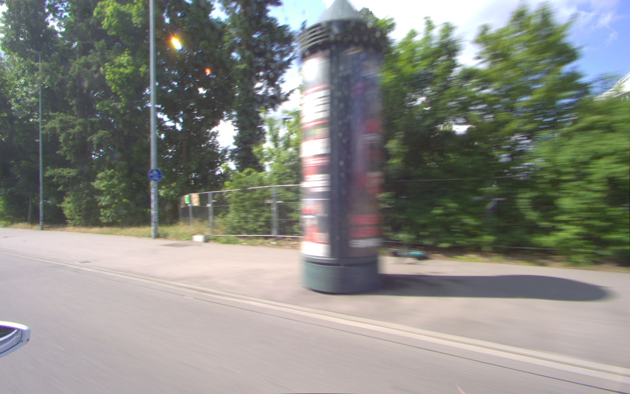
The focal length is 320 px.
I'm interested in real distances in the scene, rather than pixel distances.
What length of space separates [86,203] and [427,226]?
879 inches

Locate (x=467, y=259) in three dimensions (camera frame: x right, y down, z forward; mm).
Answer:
(3945, 1404, 8370)

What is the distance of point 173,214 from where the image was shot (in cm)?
2051

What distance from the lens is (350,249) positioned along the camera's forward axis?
17.6 feet

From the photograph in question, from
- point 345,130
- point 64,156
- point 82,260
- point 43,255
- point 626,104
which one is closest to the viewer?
point 345,130

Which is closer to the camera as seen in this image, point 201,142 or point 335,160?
point 335,160

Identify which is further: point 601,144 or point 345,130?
point 601,144

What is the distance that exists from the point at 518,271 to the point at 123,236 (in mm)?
16545

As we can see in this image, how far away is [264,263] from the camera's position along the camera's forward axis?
8529 mm

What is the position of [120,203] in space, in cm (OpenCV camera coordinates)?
(-1214, 5, 2008)

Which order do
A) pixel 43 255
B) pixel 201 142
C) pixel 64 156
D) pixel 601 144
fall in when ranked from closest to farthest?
1. pixel 601 144
2. pixel 43 255
3. pixel 201 142
4. pixel 64 156

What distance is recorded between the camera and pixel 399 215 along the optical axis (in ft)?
31.9

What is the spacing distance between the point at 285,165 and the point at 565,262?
9271 mm

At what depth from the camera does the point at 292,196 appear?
12.1 meters

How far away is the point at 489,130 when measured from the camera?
26.6 ft

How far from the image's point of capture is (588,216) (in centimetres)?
699

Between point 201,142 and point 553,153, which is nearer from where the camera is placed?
point 553,153

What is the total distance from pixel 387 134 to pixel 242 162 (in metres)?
9.22

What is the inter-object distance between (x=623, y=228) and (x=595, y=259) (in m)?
0.84

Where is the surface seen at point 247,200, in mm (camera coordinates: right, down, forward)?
(-2713, -116, 12809)

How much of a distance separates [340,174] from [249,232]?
860cm

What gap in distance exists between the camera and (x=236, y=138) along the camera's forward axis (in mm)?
17145

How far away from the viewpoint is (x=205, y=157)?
20423 millimetres
